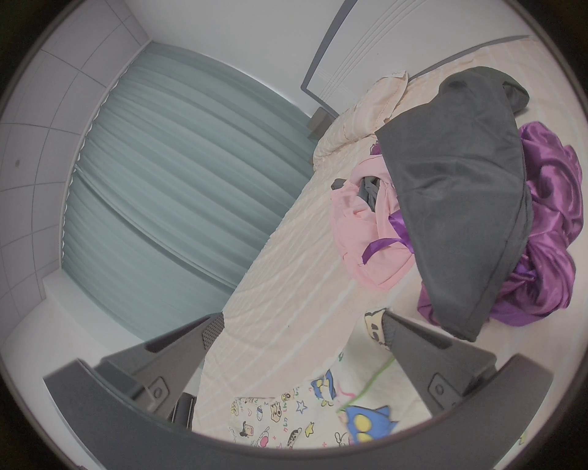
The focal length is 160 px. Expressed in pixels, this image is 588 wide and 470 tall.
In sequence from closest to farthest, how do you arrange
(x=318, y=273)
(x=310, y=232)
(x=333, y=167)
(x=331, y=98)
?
1. (x=318, y=273)
2. (x=310, y=232)
3. (x=333, y=167)
4. (x=331, y=98)

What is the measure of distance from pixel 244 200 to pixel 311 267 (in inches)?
41.56

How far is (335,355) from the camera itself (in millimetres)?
203

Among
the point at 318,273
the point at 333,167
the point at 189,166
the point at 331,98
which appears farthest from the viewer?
the point at 189,166

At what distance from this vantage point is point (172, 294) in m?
1.302

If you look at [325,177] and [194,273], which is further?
[194,273]

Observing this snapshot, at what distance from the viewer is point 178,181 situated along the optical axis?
3.687 feet

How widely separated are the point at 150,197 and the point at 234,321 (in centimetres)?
129.4

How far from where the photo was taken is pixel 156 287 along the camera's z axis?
4.124ft

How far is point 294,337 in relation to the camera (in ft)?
1.005

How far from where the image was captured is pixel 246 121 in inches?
45.20

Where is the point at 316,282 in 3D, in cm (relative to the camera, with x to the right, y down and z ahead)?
(5.3, 10.9, 35.8)

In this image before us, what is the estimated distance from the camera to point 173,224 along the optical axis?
1192mm

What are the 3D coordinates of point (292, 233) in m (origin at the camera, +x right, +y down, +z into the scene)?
(-0.004, -0.010, 0.711)

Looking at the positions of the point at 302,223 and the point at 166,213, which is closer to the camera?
the point at 302,223

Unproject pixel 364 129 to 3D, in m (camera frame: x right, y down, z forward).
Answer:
(0.264, -0.394, 0.496)

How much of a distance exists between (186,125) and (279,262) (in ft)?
4.635

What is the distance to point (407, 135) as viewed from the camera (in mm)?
196

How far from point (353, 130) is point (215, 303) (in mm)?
1728

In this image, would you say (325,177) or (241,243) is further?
(241,243)

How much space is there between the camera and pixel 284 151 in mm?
1308

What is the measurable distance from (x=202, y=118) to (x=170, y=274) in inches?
57.06

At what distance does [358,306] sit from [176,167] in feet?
5.119
